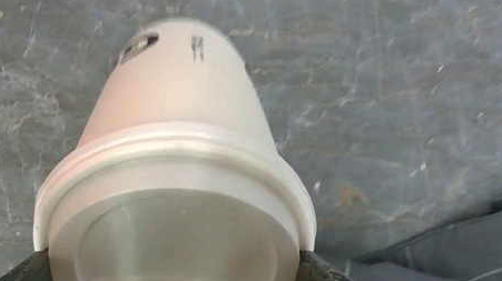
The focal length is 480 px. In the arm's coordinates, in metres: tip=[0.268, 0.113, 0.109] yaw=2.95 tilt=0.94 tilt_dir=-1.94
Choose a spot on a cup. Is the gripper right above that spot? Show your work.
Cup: at (175, 217)
Where the gripper would land: (176, 261)
Error right in the picture ≈ -0.005 m
Error up in the picture ≈ 0.013 m
Picture right, in the arm's axes = (cos(yaw), sin(yaw)) = (cos(2.95), sin(2.95)) = (-0.982, 0.190)
Picture up, in the arm's axes = (-sin(yaw), cos(yaw)) = (-0.190, -0.982)
Move = error right × picture right + error up × picture up = -0.005 × (-0.982, 0.190) + 0.013 × (-0.190, -0.982) = (0.002, -0.014) m
Goal = tip + move = (0.268, 0.113) + (0.002, -0.014) = (0.270, 0.099) m
Length of the move = √(0.002² + (-0.014)²) = 0.014 m
Lined up (within 0.02 m)? 0.014 < 0.02, so yes
